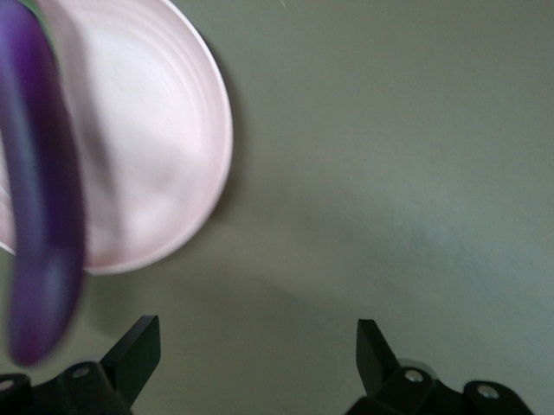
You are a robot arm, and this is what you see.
Which way, right or left, should you tell someone standing behind the camera and facing the same way to turn so the purple eggplant is straight ahead? left
In a horizontally flipped, selfie-style version of this photo, is the purple eggplant on the left or right? right
